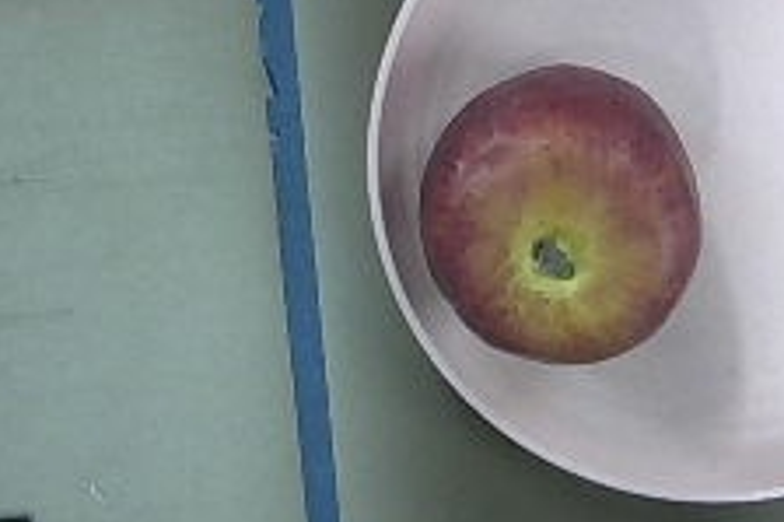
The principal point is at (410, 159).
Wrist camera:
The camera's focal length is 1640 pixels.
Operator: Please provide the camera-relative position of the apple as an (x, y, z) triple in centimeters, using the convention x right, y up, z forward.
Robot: (3.6, -0.6, 39.6)
